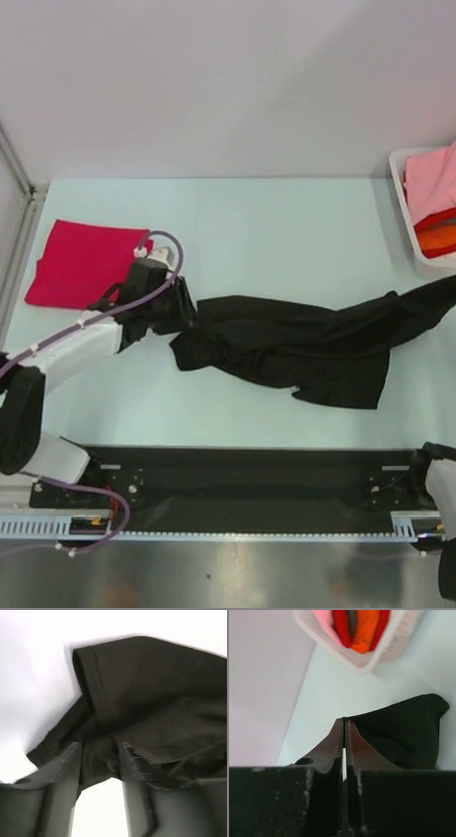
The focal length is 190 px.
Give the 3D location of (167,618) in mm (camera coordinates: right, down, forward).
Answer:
(66, -128, 229)

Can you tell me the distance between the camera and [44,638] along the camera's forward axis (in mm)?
169

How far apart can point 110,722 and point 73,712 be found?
4.2 centimetres

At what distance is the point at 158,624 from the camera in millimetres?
224

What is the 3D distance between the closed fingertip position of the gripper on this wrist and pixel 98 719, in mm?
55

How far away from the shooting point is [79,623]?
7.14 inches

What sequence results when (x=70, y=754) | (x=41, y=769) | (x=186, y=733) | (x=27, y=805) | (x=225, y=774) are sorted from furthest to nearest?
(x=225, y=774)
(x=186, y=733)
(x=70, y=754)
(x=41, y=769)
(x=27, y=805)

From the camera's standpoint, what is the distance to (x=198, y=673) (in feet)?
0.846

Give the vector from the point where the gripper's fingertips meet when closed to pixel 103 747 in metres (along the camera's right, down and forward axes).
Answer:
(0.001, 0.007, 0.050)

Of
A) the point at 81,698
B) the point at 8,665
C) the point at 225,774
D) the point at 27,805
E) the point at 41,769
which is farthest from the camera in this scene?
the point at 225,774

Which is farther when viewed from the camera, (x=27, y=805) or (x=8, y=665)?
(x=8, y=665)

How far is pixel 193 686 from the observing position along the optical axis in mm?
258

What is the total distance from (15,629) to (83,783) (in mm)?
167

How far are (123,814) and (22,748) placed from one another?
0.169m

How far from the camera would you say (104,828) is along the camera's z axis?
25.0 cm

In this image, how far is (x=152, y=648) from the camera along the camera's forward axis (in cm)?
22.3

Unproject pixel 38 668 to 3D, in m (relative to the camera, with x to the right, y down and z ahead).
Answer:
(-0.072, -0.052, 0.171)

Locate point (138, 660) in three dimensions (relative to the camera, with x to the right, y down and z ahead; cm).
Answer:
(2.8, -7.2, 21.4)

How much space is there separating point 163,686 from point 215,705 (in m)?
0.080

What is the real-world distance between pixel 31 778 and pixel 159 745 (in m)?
0.167

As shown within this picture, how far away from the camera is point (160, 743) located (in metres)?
0.219

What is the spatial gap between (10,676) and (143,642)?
0.149m

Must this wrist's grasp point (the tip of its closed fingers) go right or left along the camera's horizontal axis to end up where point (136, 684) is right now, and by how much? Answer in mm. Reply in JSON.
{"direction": "right", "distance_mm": 38}

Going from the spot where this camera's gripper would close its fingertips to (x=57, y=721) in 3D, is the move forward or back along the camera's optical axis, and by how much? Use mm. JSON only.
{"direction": "forward", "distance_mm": 41}

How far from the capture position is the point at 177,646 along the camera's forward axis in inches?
9.42

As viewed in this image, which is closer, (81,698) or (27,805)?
(27,805)

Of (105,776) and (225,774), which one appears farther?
(225,774)
